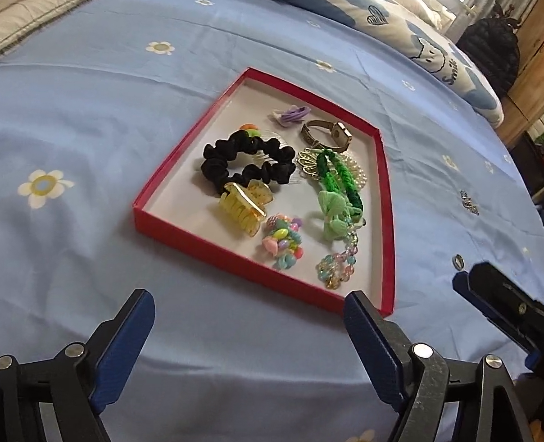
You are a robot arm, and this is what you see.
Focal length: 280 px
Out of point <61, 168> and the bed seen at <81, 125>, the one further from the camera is the bed seen at <81, 125>.
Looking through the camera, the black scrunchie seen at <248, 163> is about 266 millimeters away.
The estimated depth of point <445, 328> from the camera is 248 millimeters.
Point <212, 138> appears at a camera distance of 274 millimeters.
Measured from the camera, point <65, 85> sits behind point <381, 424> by 67 millimeters.
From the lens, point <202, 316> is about 173 millimeters away.
